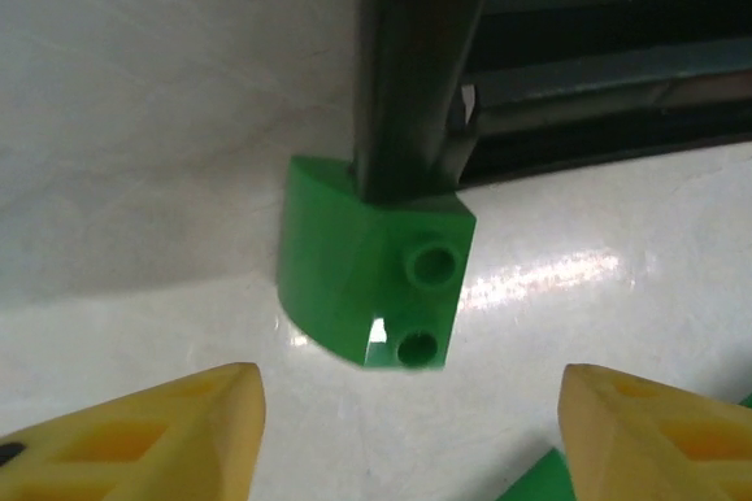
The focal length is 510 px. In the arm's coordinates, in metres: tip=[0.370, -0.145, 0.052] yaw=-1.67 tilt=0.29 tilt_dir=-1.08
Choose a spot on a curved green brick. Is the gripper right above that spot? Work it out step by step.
Curved green brick: at (370, 275)
Going straight down, the gripper lands at: (379, 308)
Gap right in the image ≈ -0.006 m
Gap up in the image ≈ 0.023 m
Image right, in the arm's axes = (cos(yaw), sin(yaw)) = (cos(-1.67), sin(-1.67)) = (-0.099, -0.995)
Image up, in the arm's axes = (-sin(yaw), cos(yaw)) = (0.995, -0.099)
Move = gap right · image right + gap up · image up = -0.006 · (-0.099, -0.995) + 0.023 · (0.995, -0.099) = (0.023, 0.004) m
New position = tip + move = (0.370, -0.145) + (0.023, 0.004) = (0.393, -0.141) m
Distance to move = √(0.023² + 0.004²) = 0.023 m
Lined up (within 0.02 m)? 0.023 ≥ 0.02, so no
